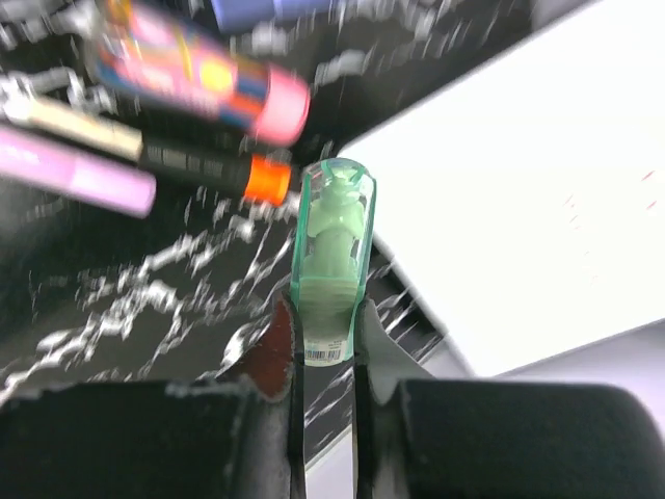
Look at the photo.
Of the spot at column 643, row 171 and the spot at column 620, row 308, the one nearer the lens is the spot at column 643, row 171.
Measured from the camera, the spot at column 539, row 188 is 341mm away.
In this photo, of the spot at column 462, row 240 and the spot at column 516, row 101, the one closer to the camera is the spot at column 516, row 101.
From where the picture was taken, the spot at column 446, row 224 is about 360mm away.
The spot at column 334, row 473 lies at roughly 458mm from the camera.
